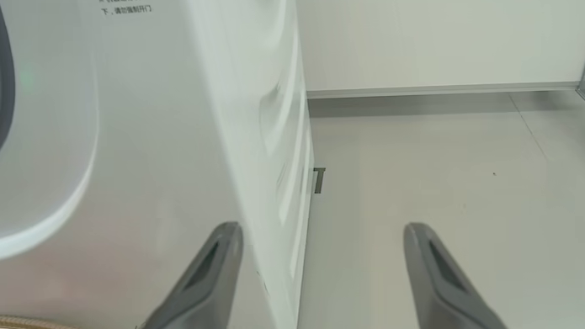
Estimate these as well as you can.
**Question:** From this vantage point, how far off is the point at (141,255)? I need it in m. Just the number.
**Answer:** 0.299

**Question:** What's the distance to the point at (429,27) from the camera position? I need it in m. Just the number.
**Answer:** 0.728

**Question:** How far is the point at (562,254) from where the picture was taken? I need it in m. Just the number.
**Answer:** 0.496

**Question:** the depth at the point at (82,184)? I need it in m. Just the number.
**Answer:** 0.268

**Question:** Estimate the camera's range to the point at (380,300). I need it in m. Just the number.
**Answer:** 0.468

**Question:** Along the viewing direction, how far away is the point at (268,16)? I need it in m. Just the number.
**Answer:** 0.395

